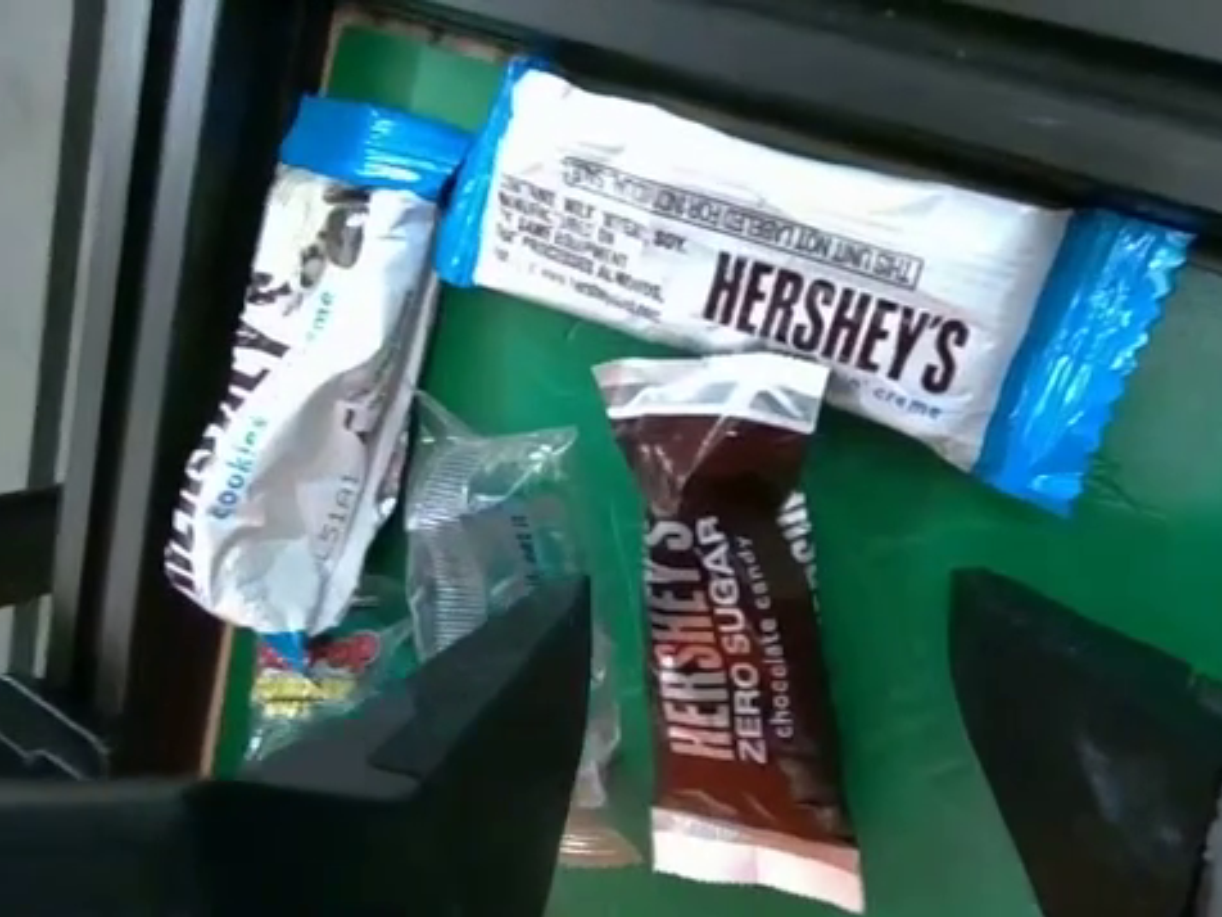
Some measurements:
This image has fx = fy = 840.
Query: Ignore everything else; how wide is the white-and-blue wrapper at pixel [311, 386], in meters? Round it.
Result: 0.03 meters
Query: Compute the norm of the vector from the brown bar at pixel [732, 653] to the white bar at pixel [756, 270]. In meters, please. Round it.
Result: 0.05 meters
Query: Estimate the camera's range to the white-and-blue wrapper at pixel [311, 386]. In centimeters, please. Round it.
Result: 12 centimeters
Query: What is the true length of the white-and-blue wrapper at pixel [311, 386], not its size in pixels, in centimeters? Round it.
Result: 8 centimeters
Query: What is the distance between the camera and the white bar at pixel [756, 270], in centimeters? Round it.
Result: 10 centimeters
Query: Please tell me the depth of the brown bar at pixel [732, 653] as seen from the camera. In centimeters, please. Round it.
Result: 11 centimeters
